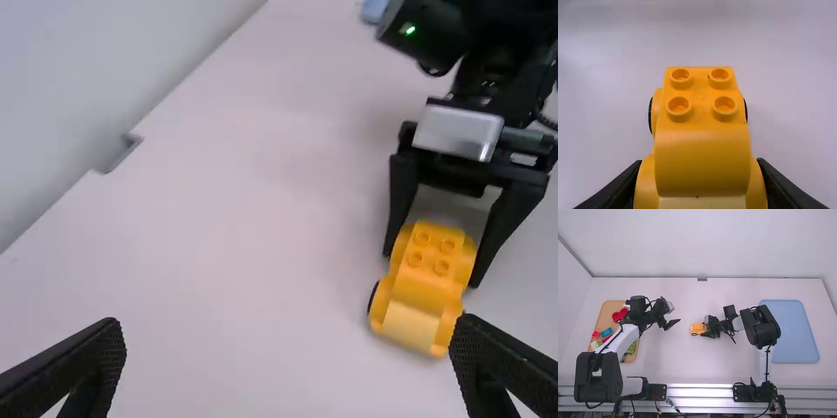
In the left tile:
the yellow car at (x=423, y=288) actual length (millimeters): 88
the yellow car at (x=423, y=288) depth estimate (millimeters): 218
